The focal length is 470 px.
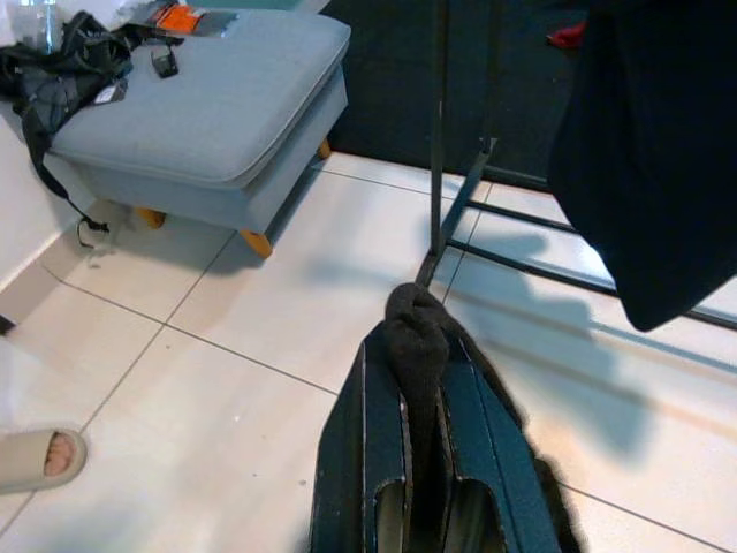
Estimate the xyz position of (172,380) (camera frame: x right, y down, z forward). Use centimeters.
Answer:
(-39.4, 22.3, 92.9)

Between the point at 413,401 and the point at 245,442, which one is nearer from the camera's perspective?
the point at 413,401

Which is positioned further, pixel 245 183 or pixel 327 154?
pixel 327 154

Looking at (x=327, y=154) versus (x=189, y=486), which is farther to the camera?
(x=327, y=154)

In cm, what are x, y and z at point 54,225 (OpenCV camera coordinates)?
(-74.6, -10.5, 109.9)

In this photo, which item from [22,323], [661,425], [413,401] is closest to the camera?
[413,401]

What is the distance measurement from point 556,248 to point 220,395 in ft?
2.50

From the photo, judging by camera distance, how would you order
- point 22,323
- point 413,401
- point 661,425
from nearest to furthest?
point 413,401 < point 661,425 < point 22,323

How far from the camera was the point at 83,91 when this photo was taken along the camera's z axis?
0.89 m

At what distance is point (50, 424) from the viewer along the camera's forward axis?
0.91 meters

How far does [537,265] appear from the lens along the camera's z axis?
986mm

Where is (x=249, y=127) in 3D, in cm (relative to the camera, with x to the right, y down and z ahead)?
(-21.1, -25.2, 82.2)

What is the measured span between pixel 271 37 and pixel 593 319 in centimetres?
88.2

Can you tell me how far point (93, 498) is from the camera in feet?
2.67

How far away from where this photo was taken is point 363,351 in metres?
0.09

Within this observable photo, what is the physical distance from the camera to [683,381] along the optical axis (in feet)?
2.65

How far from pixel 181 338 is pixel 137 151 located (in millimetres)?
391

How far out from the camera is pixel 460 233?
1066 millimetres

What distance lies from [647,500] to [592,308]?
0.34m

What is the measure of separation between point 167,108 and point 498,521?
0.96 meters

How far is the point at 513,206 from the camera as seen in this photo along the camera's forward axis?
1.09 metres

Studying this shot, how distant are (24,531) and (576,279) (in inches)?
42.48

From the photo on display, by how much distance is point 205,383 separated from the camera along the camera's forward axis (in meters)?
0.92
